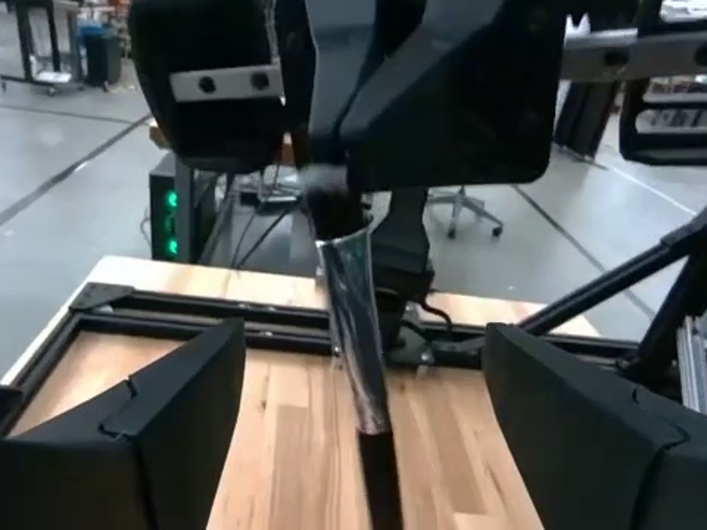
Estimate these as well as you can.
The camera's distance to the surface at (34, 31) comes out to four hundred ninety-nine centimetres.
From the surface at (343, 46) to the surface at (480, 61) it is three centimetres.
Seen from the camera, the surface at (58, 262) lies at a depth of two hundred twenty-one centimetres.
